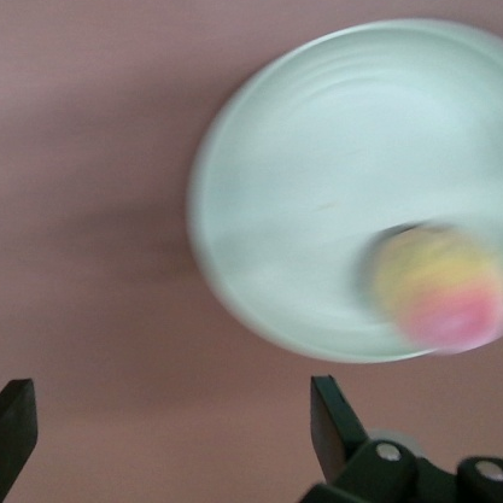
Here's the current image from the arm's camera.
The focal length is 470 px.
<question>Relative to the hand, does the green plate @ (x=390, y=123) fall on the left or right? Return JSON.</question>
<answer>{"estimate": "right"}</answer>
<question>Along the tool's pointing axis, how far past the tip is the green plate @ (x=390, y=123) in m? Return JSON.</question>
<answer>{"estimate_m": 0.133}</answer>
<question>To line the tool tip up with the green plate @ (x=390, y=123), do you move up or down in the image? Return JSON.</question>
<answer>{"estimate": "up"}</answer>
